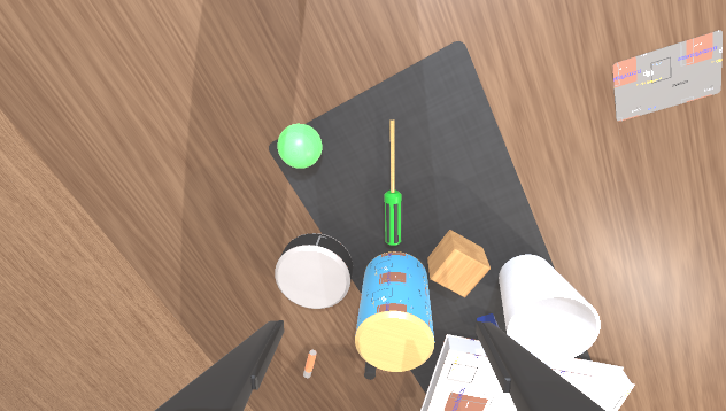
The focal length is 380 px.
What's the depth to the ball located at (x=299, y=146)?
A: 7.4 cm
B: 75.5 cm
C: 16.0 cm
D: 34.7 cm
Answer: D: 34.7 cm
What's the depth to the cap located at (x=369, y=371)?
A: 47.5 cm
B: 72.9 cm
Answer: A: 47.5 cm
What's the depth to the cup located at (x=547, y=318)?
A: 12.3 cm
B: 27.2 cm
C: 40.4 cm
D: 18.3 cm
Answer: C: 40.4 cm
